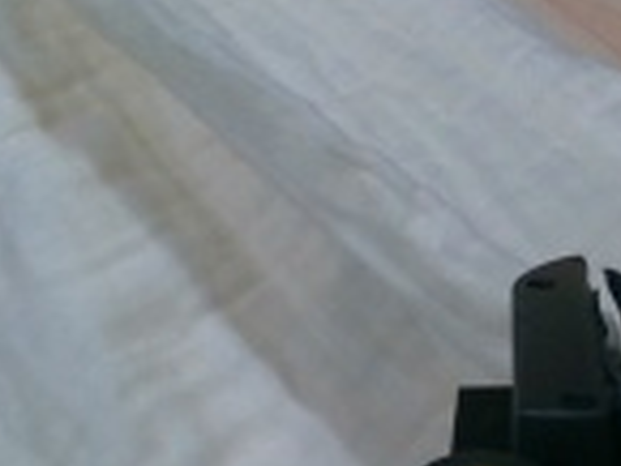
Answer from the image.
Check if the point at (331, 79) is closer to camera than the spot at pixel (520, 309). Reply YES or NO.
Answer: NO.
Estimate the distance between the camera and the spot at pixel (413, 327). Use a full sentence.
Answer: The distance between the lens and the spot at pixel (413, 327) is 162 mm.
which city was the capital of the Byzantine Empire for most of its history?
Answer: It was Constantinople, which is now Istanbul.
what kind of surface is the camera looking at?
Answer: Wrinkled, whitish fabric
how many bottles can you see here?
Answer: None
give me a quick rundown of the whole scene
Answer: The view is a blurry close-up of pale, wrinkled fabric with a grayish-beige band running diagonally across it. A black gripper part pokes in at the lower right, and there's a bit of a pinkish-orange area in the top right corner.
